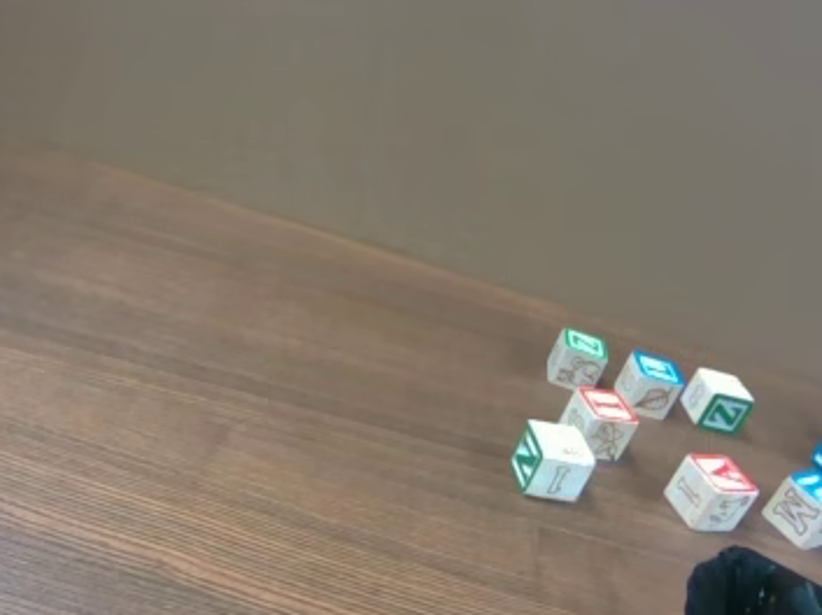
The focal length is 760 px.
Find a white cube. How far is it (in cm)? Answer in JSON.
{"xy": [711, 492], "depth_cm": 40.6}
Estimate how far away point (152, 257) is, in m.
0.514
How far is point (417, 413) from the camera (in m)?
0.437
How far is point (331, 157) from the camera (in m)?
0.609
